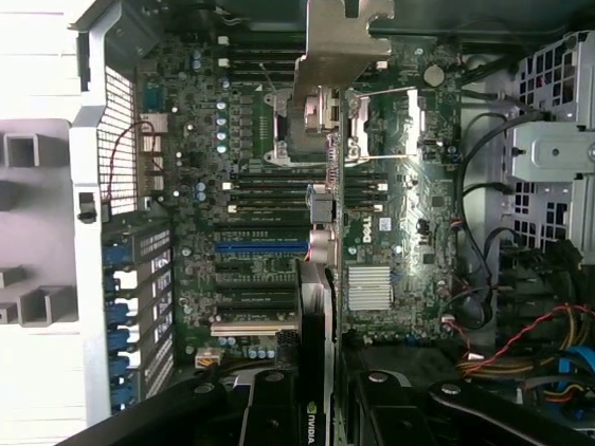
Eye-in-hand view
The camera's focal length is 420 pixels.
more remote of the drive cage near (577, 150) and the surface at (168, 91)	The surface at (168, 91).
distance camera to the surface at (97, 359)	0.266 m.
real distance the surface at (335, 35) to the drive cage near (577, 150)	0.307 m.
the surface at (132, 79)-the motherboard near (385, 223) closer to camera	The surface at (132, 79).
camera distance the surface at (509, 86) minus the surface at (335, 35)	0.307 m.
the surface at (432, 318) z distance from camera	0.427 m.
camera depth of the surface at (353, 238)	0.416 m.
3D distance between the motherboard near (385, 223) and the surface at (509, 86)	0.194 m.
